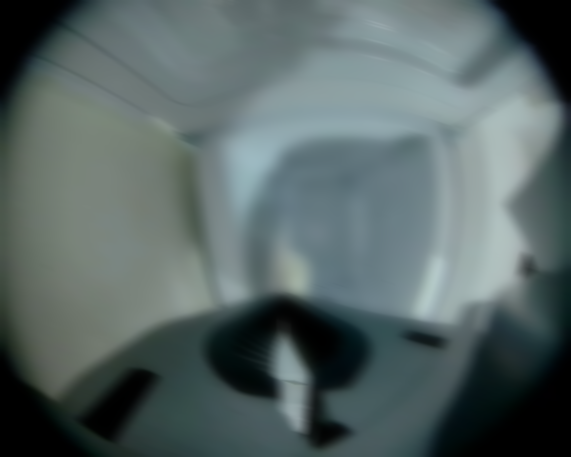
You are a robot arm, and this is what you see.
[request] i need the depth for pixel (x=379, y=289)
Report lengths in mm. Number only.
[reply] 194
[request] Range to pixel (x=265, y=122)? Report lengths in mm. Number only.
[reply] 80
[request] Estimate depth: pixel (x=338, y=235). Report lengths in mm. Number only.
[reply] 326
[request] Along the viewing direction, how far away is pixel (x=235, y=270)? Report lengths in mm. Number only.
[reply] 121
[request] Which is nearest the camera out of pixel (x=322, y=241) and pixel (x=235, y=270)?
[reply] pixel (x=235, y=270)
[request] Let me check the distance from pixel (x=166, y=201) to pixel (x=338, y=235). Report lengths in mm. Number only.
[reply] 335
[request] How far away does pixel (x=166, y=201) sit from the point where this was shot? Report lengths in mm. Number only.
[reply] 92
